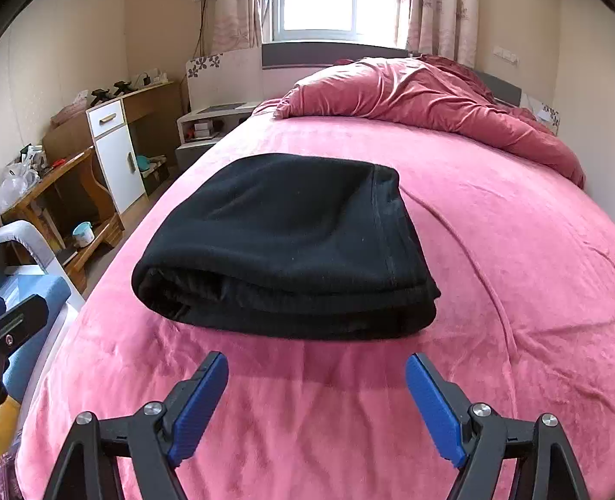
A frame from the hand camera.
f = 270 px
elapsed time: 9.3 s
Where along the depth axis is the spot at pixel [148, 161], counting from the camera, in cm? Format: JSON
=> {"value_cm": 147.7}
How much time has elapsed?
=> 9.3 seconds
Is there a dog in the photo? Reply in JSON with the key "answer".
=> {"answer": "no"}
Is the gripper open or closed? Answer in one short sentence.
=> The gripper is open.
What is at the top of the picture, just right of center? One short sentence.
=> It is a window with curtains beside it.
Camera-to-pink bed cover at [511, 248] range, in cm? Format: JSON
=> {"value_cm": 33.6}
